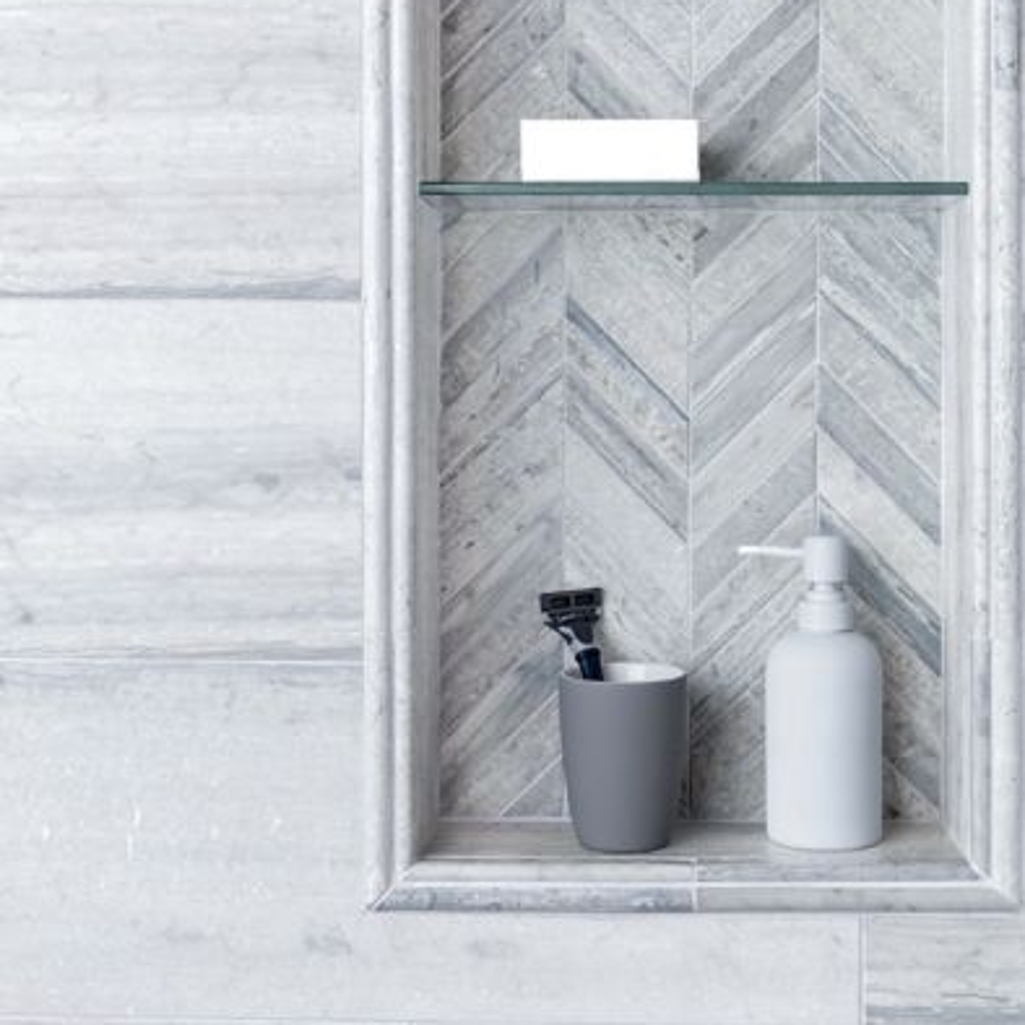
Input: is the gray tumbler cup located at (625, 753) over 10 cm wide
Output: No.
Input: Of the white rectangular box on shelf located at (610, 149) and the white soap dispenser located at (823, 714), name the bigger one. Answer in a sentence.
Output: The bigger one is the white soap dispenser.
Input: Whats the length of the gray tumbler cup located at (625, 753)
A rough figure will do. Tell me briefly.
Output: 11 cm.
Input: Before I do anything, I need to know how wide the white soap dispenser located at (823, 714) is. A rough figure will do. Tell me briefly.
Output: Best guess: 7 cm.
